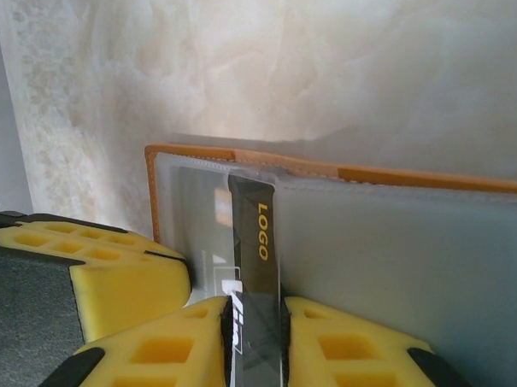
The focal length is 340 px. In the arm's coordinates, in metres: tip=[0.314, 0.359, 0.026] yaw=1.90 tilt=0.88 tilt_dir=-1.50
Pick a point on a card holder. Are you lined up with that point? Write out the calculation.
Card holder: at (420, 259)
Where the gripper would land if it went straight down: (260, 310)
Error right in the image ≈ 0.038 m
Error up in the image ≈ 0.028 m
Image right, in the arm's axes = (cos(yaw), sin(yaw)) = (cos(1.90), sin(1.90)) = (-0.323, 0.946)
Image up, in the arm's axes = (-sin(yaw), cos(yaw)) = (-0.946, -0.323)
Move = error right × image right + error up × image up = 0.038 × (-0.323, 0.946) + 0.028 × (-0.946, -0.323) = (-0.039, 0.027) m
Goal = tip + move = (0.314, 0.359) + (-0.039, 0.027) = (0.275, 0.386) m
Distance to move = √((-0.039)² + 0.027²) = 0.047 m
Lined up (within 0.02 m)? 0.047 ≥ 0.02, so no
